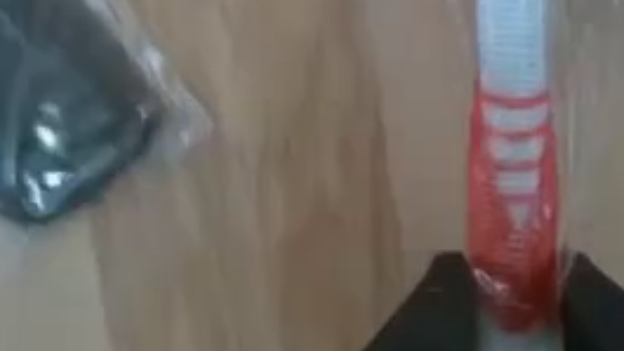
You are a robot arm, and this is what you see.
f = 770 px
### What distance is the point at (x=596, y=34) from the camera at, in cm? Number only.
11.8

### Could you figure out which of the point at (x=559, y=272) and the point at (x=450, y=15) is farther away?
point at (x=450, y=15)

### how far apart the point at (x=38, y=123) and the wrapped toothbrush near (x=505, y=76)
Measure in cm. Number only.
6.9

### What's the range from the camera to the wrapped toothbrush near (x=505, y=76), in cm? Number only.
9.5

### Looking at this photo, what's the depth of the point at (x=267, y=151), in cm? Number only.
12.0

